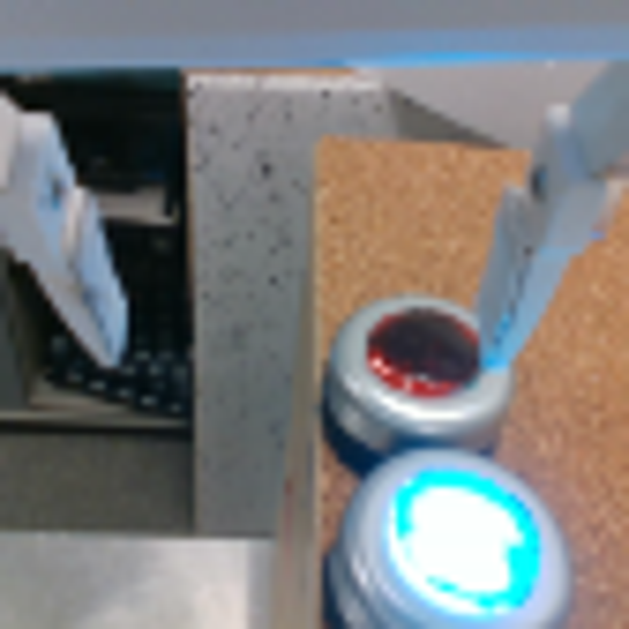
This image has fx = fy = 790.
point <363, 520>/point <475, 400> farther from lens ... point <475, 400>
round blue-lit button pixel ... <445, 535>
